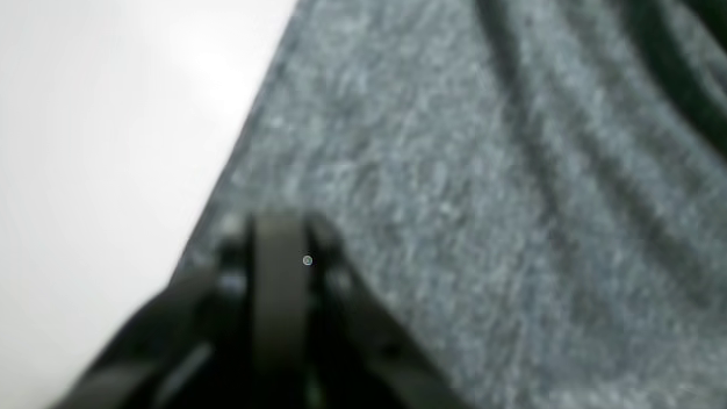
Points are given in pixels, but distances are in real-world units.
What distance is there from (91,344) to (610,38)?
9.20 inches

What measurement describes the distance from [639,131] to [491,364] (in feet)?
0.41

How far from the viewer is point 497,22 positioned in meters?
0.25

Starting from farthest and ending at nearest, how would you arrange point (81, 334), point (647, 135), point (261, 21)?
1. point (647, 135)
2. point (261, 21)
3. point (81, 334)

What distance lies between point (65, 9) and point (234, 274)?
0.11 m

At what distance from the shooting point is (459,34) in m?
0.23

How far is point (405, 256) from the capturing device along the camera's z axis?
0.19 metres

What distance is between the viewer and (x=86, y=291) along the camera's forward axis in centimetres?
14.4

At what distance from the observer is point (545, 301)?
212 mm

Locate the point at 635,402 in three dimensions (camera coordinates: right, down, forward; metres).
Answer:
(0.087, 0.065, 0.214)

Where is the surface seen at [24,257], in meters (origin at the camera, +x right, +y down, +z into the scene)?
(-0.081, 0.012, 0.140)

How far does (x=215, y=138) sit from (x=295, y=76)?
0.113ft

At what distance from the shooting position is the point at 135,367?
0.256 ft

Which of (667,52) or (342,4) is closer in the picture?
(342,4)

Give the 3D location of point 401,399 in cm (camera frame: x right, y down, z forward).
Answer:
(0.5, 2.4, 7.7)

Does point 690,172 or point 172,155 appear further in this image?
point 690,172

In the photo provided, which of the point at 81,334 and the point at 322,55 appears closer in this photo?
the point at 81,334

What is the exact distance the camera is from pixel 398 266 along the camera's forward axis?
0.19 m

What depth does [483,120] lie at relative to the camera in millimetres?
227

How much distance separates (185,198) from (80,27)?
0.05 meters

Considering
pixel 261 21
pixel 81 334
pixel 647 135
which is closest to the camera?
pixel 81 334

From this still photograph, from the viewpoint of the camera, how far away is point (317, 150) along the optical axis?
0.619 ft

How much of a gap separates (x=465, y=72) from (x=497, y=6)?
37 mm
